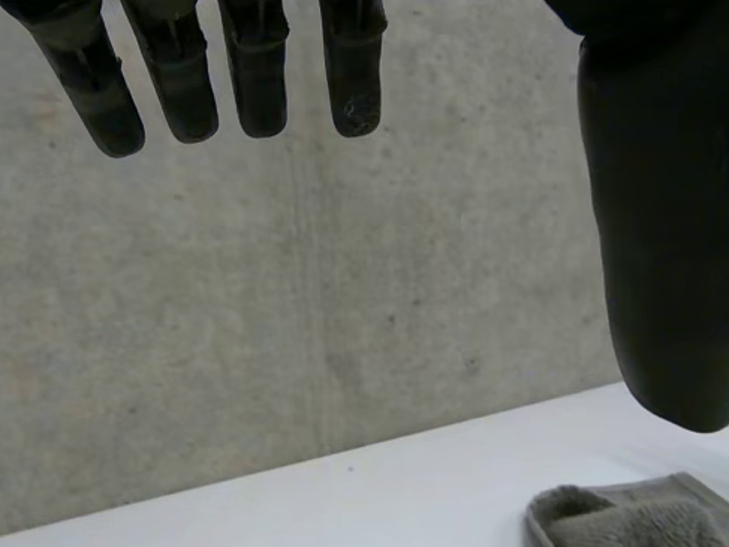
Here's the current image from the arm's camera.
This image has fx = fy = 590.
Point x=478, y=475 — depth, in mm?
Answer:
Its depth is about 640 mm.
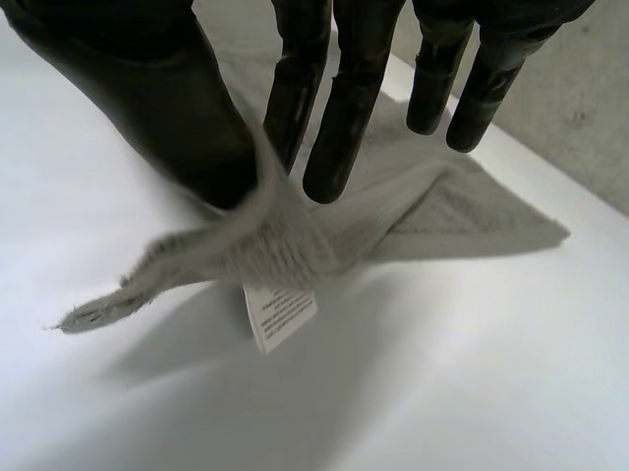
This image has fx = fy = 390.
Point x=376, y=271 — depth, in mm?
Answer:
Its depth is about 331 mm.
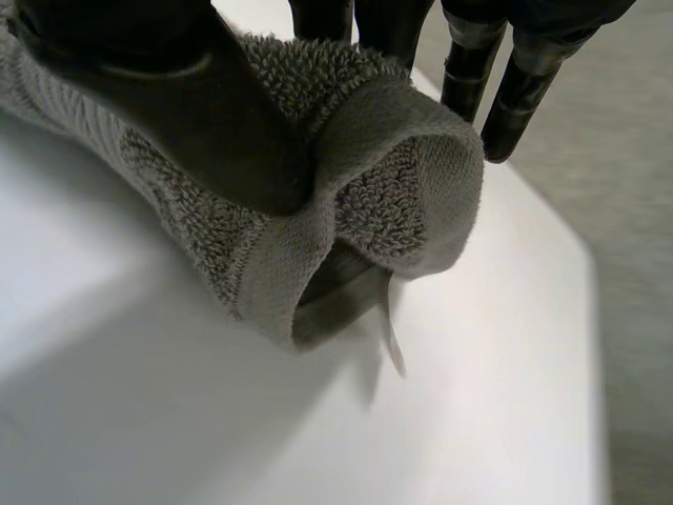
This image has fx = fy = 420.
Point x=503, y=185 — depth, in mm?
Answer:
Its depth is about 579 mm.
